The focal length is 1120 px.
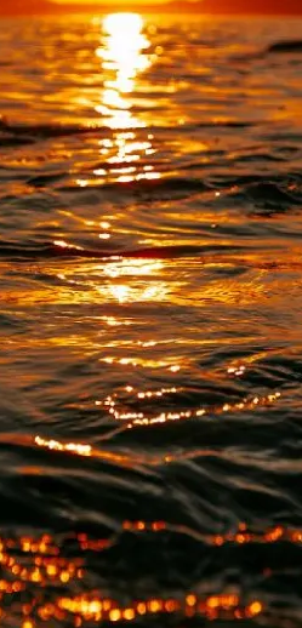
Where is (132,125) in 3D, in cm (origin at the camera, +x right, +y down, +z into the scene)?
(-37, -386, 2287)

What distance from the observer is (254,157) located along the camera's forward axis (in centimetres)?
1667

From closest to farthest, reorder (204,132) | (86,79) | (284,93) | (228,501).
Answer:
(228,501) → (204,132) → (284,93) → (86,79)

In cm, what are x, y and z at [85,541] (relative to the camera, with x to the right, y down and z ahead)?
(-24, 82, 404)

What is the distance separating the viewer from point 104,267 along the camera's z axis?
9.05 meters

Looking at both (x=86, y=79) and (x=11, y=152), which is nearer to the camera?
(x=11, y=152)

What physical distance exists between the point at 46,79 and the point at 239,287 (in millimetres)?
30636

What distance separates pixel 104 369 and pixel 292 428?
1265 mm

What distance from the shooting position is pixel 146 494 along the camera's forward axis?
14.5ft

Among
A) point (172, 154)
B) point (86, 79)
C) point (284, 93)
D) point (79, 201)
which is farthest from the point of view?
point (86, 79)

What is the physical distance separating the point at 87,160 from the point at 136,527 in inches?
514

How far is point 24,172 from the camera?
15185mm

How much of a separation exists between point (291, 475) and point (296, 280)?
3.97 m

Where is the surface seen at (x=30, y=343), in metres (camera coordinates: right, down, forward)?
(-0.70, 0.17, 6.50)

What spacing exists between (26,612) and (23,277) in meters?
5.23

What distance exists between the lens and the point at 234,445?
489cm

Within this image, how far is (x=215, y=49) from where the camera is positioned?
70.2 m

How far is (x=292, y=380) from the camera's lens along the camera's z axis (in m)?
5.86

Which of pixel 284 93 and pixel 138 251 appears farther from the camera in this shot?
pixel 284 93

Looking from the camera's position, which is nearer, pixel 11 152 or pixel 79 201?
pixel 79 201

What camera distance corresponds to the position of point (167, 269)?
29.3 ft

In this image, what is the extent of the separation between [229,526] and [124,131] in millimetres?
18046

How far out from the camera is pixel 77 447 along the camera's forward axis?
486 centimetres
